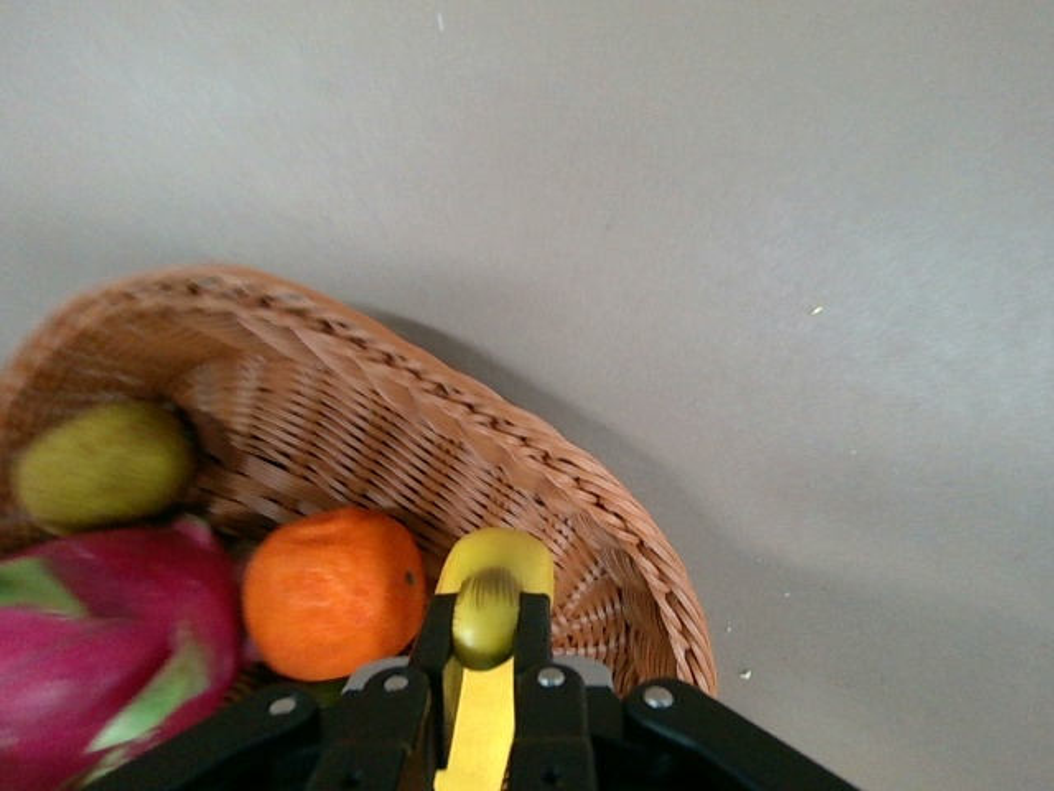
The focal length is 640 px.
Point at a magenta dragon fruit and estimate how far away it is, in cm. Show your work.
Location: (102, 635)
Opposite edges: (122, 529), (122, 753)
Apparent size = 753 - 529 = 224 px
Physical size ≈ 8.5 cm
Distance from the camera = focal length × physical size / apparent size = 640 × 8.5 / 224 = 24.3 cm
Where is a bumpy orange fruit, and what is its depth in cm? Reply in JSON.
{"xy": [333, 592], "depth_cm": 25.2}
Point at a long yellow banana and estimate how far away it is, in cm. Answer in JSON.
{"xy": [489, 651], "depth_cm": 14.0}
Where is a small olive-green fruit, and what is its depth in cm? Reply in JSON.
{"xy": [102, 463], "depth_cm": 27.0}
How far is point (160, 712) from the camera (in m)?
0.227
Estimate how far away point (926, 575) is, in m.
0.292
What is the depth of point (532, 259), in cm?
29.4
